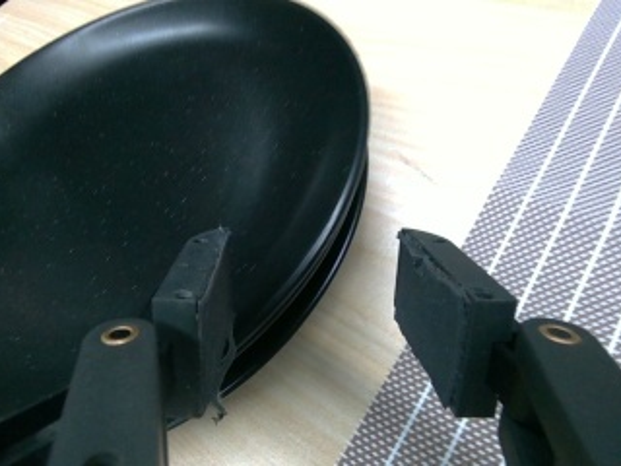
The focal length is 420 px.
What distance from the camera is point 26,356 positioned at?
0.506ft

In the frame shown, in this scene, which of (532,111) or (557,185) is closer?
(557,185)

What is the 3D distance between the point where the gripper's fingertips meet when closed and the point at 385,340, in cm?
5.2

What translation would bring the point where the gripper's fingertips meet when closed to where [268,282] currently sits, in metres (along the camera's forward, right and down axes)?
(0.007, -0.012, 0.008)

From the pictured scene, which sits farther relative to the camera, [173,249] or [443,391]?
[173,249]

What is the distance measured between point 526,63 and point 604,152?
0.059 meters

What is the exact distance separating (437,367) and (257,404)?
8.3 centimetres

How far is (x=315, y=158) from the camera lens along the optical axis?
0.165 meters

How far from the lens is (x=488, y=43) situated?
0.212m

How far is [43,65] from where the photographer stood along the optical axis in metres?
0.215

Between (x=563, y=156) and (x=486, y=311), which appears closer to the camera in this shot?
(x=486, y=311)

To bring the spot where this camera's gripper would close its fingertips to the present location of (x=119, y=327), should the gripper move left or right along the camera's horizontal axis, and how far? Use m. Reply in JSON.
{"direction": "left", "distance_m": 0.033}

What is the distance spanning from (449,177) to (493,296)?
112 mm

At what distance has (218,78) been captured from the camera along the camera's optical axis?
205mm

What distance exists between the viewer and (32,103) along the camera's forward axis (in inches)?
8.38

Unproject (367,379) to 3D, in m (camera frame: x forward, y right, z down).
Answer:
(0.141, 0.019, 0.048)

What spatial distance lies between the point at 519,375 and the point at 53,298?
0.574 feet

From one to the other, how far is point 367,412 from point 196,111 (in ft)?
0.508

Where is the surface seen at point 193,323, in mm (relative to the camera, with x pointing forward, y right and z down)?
(71, -20, 15)

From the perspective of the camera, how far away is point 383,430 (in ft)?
0.430

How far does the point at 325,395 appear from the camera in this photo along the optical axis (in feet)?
0.461

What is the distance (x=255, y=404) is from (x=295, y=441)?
0.019 metres

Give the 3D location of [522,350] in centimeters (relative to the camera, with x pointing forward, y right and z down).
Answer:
(6.8, 3.3, 1.8)

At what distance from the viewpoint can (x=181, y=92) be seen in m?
0.210

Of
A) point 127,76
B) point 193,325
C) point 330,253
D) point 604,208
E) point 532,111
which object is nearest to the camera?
point 193,325

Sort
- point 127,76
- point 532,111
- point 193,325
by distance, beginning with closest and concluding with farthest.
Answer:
point 193,325
point 532,111
point 127,76

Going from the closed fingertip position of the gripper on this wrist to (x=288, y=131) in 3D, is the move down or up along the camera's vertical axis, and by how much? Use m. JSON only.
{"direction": "up", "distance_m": 0.050}
